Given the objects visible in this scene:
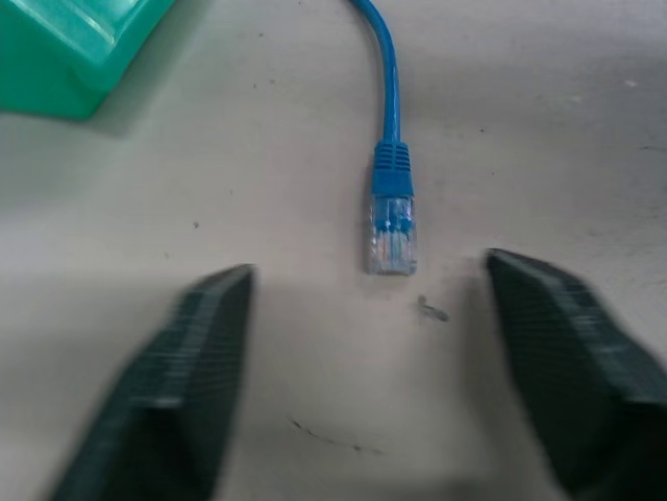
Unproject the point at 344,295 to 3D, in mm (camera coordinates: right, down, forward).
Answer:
(3, 11, 101)

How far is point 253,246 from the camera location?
10.8 centimetres

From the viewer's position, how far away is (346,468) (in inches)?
3.22

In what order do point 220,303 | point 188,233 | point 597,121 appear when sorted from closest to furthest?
point 220,303 < point 188,233 < point 597,121

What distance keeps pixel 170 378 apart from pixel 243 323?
0.031 m

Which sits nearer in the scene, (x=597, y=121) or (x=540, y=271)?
(x=540, y=271)

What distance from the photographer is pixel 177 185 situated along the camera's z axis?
0.118m

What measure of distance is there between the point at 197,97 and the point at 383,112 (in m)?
0.061

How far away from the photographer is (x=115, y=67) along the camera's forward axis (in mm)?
108

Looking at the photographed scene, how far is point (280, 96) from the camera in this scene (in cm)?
13.5

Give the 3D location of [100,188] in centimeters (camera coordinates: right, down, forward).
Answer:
(-6.6, -1.8, 11.8)

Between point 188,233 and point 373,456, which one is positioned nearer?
point 373,456

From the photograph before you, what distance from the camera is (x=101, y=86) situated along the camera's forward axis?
107 mm

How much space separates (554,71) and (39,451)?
0.180 metres

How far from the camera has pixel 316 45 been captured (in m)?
0.148

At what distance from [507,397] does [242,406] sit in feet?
0.184

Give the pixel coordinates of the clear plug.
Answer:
(391, 237)

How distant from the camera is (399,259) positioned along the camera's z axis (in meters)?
0.105
